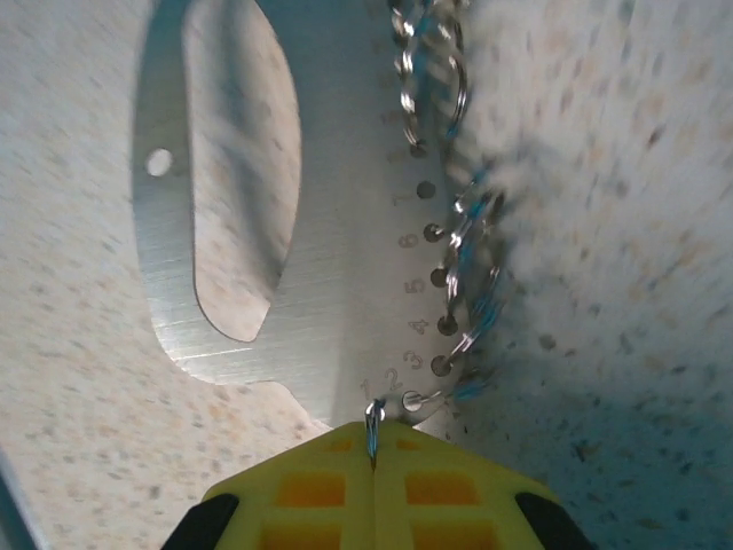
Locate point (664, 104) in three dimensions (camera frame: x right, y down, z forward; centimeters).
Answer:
(6.2, -3.6, 9.2)

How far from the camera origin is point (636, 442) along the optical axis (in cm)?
9.2

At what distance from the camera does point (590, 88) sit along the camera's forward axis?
9.8cm

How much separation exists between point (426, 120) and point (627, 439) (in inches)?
3.39

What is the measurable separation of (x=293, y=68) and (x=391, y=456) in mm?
110

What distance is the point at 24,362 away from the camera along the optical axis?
7.33 inches

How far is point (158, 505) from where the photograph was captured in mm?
149

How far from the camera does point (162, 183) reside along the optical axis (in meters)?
0.155

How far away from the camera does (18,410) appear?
0.611 ft

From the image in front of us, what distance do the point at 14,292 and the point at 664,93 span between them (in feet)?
0.788

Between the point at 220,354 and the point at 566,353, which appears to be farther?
the point at 220,354

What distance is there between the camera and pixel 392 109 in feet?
0.384

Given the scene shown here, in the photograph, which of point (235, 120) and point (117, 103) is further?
point (117, 103)

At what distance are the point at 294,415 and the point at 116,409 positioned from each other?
78mm

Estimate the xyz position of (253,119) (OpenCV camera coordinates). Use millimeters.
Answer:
(-35, -49, 138)

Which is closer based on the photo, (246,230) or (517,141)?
(517,141)

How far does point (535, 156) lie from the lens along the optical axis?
0.103 m
